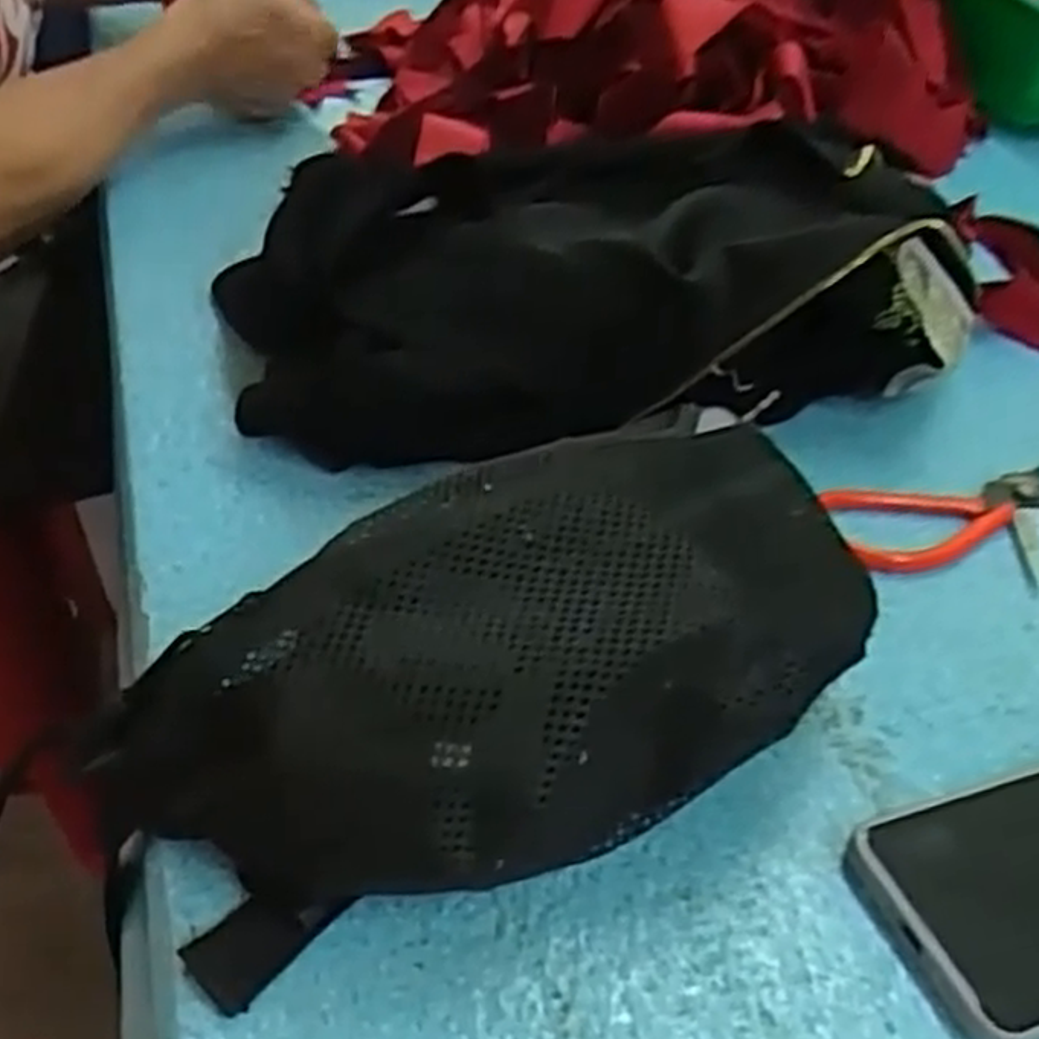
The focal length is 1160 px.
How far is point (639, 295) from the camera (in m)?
0.486
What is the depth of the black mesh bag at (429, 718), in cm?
36.3
